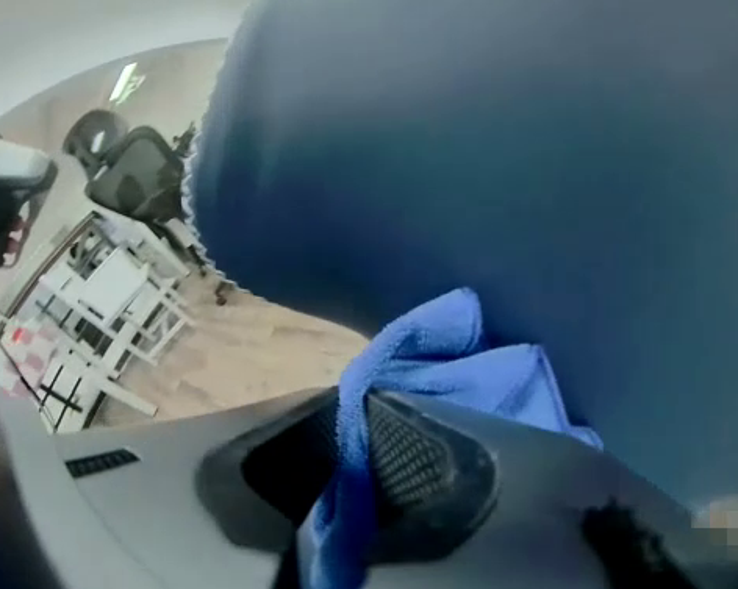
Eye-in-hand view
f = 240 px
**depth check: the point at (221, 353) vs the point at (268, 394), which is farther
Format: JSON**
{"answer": "point at (221, 353)"}

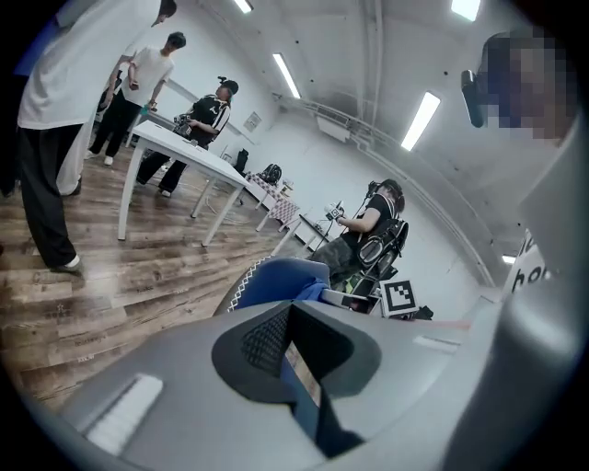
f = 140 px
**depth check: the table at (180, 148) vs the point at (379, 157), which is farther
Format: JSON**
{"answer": "point at (379, 157)"}

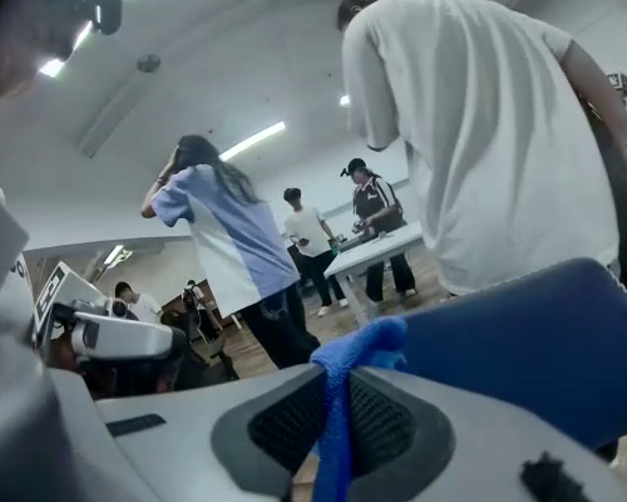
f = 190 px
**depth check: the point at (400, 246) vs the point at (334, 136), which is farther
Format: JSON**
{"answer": "point at (334, 136)"}

